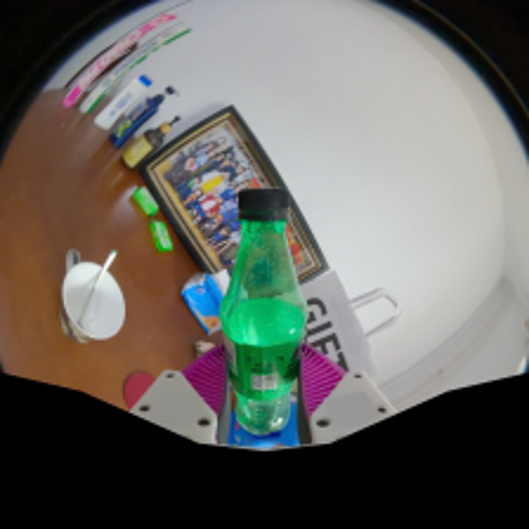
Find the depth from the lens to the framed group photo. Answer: approximately 55.4 cm
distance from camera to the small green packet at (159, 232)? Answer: approximately 47.5 cm
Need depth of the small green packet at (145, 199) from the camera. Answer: approximately 46.8 cm
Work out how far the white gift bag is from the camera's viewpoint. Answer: approximately 46.4 cm
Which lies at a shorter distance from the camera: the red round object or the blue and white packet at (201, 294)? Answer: the red round object
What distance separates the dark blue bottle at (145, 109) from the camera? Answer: approximately 36.9 cm
